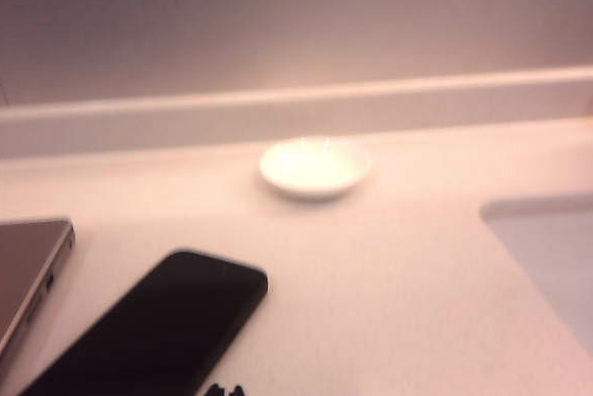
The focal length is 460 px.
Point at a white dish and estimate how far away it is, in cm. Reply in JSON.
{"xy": [305, 167], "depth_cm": 45.7}
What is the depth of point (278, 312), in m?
0.296
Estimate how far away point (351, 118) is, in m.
0.509
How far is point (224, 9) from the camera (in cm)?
45.7
